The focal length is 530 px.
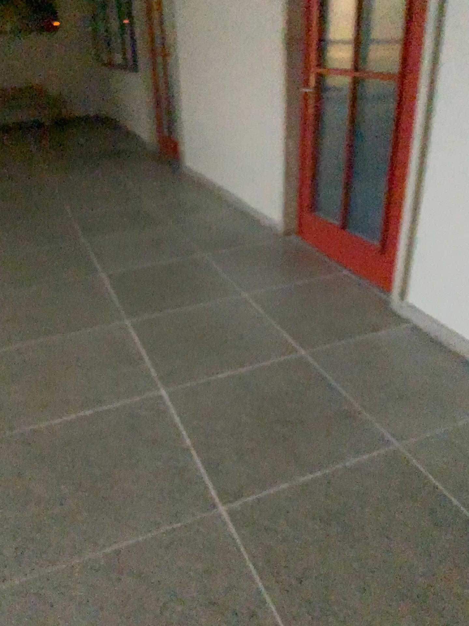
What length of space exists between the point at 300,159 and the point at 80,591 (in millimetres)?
2882

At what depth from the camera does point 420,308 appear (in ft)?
8.71

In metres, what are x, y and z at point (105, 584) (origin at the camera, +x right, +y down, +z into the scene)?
(-0.36, 0.77, 1.46)

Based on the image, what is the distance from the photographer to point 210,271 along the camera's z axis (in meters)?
3.34

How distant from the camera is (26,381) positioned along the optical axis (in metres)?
2.33

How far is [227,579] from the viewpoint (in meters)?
1.46

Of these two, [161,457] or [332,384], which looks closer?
[161,457]

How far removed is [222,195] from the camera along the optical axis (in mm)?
4773

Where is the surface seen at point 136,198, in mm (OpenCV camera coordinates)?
(-879, -982, 4789)

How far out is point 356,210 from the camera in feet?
11.4

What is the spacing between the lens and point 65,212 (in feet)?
14.7

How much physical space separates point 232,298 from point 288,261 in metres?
0.64

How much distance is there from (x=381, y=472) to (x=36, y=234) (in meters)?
3.23

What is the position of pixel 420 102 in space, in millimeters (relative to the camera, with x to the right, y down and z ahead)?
(846, -922, 2389)

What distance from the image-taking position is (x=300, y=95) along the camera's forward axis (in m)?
3.39

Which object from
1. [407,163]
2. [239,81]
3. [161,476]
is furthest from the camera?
[239,81]

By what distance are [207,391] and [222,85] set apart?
121 inches

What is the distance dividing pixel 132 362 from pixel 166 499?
2.78ft

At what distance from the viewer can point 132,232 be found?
158 inches

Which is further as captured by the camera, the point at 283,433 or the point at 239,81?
the point at 239,81

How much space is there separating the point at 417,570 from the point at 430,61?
2012 mm

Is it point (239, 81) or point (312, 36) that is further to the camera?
point (239, 81)

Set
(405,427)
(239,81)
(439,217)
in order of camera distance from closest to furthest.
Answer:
(405,427) → (439,217) → (239,81)
